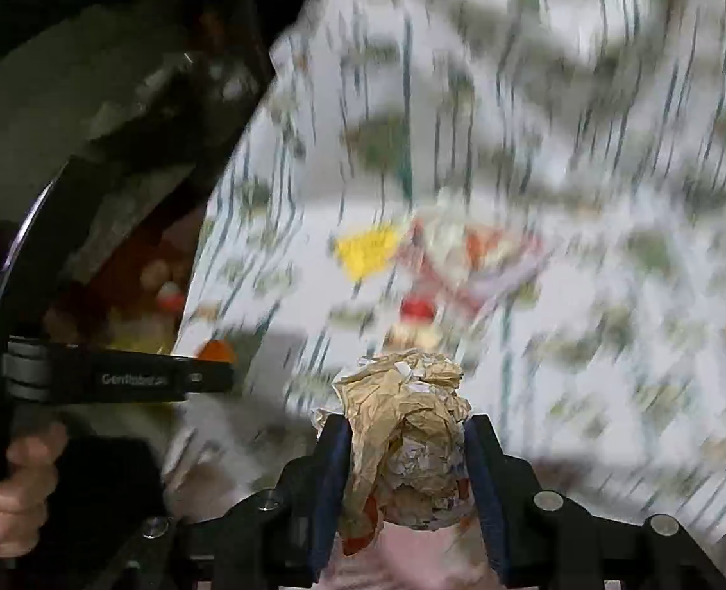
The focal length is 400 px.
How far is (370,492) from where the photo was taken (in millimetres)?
100

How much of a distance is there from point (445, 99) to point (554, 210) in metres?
0.170

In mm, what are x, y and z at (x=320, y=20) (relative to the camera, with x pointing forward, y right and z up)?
(289, -45, 244)

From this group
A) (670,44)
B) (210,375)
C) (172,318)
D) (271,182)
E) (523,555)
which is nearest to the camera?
(523,555)

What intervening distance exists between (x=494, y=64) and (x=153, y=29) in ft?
2.792

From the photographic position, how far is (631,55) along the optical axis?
25.3 centimetres

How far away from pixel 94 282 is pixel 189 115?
0.317 metres

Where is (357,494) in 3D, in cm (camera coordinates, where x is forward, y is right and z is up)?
(9.9, -0.3, -5.5)

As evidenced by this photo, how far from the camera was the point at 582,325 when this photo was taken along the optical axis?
28.2 cm

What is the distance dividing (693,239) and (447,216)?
11.03 inches

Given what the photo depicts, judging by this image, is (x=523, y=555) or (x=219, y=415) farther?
(x=219, y=415)

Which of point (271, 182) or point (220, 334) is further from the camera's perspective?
point (271, 182)

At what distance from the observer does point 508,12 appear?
0.255 meters

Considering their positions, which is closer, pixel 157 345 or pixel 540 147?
pixel 540 147

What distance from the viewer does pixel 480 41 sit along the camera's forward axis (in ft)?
0.989

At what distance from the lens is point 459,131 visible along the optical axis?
344 millimetres

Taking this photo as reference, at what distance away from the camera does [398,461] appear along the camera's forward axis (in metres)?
0.106

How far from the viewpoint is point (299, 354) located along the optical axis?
12.72 inches

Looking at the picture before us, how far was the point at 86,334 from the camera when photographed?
53.2 centimetres

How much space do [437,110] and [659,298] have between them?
26.7 cm

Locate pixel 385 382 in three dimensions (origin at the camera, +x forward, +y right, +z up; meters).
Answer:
(0.122, 0.007, -0.027)

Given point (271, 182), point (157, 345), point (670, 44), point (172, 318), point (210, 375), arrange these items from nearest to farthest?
point (210, 375) < point (670, 44) < point (271, 182) < point (157, 345) < point (172, 318)

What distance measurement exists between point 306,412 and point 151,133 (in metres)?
0.610
